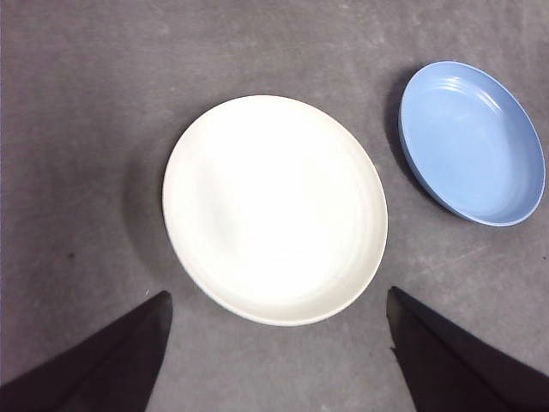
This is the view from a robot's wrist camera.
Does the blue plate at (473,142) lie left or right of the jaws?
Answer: Right.
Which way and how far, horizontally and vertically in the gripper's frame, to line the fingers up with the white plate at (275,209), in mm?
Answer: Left 6 mm, down 55 mm.
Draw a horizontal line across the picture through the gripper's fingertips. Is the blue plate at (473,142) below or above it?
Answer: Above.
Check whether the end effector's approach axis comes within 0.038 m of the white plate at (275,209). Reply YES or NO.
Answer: NO.
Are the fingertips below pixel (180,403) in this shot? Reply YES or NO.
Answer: NO.
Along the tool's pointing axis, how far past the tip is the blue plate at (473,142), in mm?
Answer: Around 360 mm.
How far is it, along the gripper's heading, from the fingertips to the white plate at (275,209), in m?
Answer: Around 0.222 m.
